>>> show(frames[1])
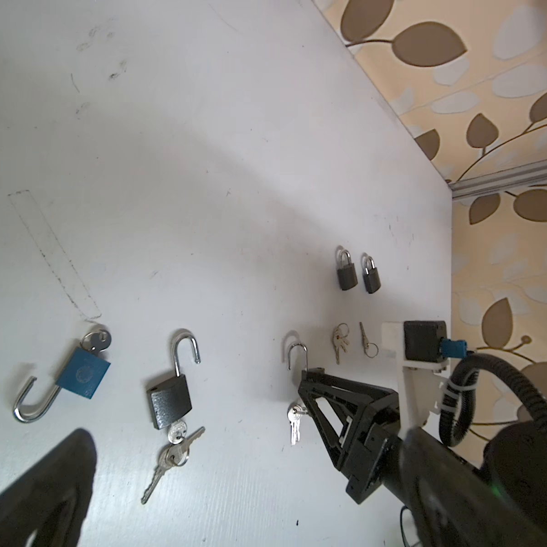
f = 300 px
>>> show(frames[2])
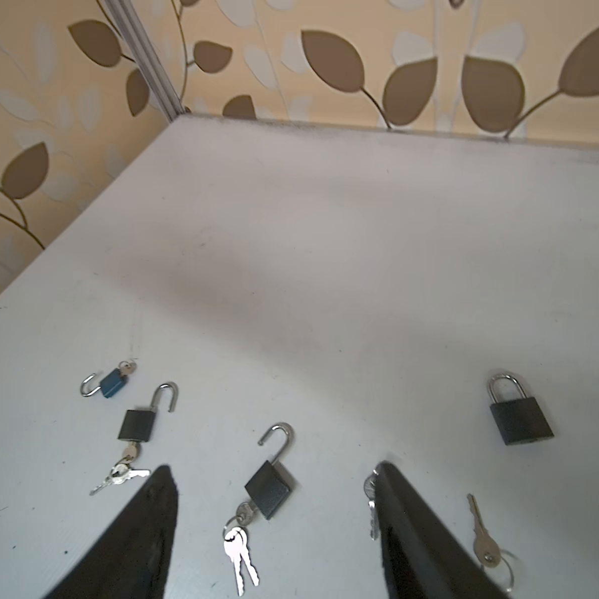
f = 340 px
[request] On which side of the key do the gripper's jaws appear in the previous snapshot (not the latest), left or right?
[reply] Right.
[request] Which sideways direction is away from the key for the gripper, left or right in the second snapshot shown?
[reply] Left.
